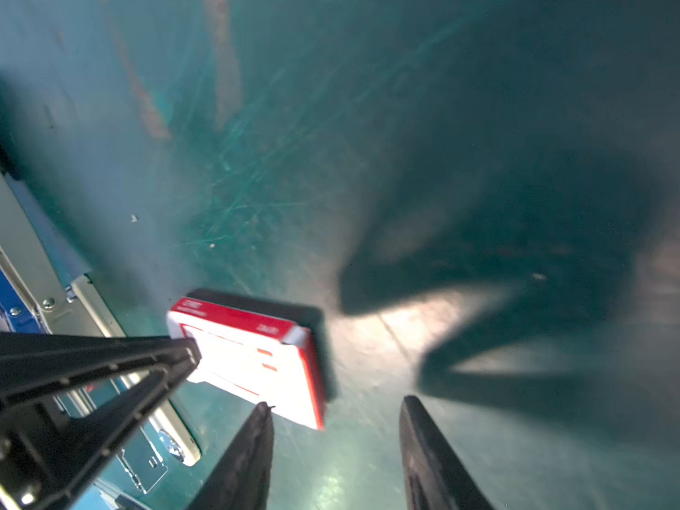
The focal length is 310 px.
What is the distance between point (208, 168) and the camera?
103 mm

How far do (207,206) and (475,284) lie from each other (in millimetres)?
92

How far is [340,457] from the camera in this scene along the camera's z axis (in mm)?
142

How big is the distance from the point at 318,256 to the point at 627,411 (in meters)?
0.082

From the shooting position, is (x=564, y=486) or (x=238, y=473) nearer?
(x=238, y=473)

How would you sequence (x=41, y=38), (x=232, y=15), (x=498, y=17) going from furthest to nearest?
(x=41, y=38) > (x=232, y=15) > (x=498, y=17)

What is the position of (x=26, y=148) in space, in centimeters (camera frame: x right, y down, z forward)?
(-17.5, -5.5, 16.3)

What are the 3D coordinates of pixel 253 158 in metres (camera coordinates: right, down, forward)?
(-0.026, -0.028, 0.092)

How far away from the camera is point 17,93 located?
5.64 inches

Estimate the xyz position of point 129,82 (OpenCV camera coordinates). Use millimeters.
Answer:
(-74, -57, 103)

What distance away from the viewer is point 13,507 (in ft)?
0.361

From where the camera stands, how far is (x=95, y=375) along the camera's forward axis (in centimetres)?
12.6

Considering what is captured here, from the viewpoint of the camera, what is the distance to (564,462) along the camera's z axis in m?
0.087

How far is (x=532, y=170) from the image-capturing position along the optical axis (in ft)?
0.201

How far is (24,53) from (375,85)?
0.164 metres

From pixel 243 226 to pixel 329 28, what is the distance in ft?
0.210

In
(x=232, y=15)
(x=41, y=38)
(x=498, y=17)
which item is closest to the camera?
(x=498, y=17)

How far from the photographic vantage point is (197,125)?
0.097m

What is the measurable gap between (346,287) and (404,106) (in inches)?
2.02

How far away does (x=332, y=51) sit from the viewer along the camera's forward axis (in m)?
0.068

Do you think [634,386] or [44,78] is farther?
[44,78]

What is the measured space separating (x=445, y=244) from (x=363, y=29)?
4.9 cm

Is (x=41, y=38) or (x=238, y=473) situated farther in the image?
(x=41, y=38)
